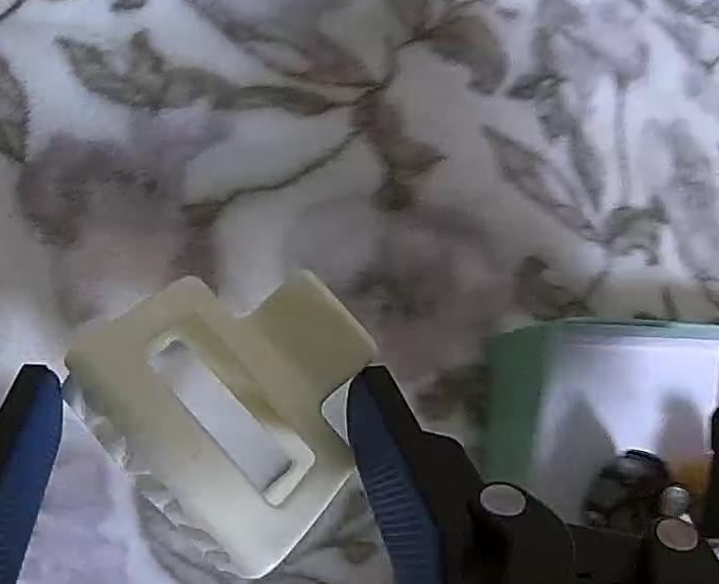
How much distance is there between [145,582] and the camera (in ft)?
0.479

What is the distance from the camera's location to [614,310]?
221mm

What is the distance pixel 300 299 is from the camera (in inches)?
4.71

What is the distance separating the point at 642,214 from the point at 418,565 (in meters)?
0.204

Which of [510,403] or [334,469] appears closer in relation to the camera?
[334,469]

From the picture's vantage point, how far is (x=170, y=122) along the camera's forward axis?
0.534 ft

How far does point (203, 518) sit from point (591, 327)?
13.1 centimetres

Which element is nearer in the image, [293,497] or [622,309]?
[293,497]

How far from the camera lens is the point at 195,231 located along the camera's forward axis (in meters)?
0.165

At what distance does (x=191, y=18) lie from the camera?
173 millimetres

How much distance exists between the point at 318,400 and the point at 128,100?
10.0 centimetres

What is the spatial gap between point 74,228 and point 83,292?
17 millimetres

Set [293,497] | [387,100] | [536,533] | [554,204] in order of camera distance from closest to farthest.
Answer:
[536,533], [293,497], [387,100], [554,204]

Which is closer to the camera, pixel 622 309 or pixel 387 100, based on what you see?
pixel 387 100

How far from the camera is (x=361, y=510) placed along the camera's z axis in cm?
17.4

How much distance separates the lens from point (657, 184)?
0.817ft

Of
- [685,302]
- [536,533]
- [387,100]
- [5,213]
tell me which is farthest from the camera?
[685,302]

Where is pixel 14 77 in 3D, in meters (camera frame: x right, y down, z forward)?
(-0.093, -0.059, 0.147)

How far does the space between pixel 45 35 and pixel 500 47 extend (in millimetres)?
158

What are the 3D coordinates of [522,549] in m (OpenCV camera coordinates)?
(0.022, 0.033, 0.075)

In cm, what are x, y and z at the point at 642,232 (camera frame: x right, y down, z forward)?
(11.8, -2.1, 24.0)

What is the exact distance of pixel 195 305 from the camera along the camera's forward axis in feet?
0.371

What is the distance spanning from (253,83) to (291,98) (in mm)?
12
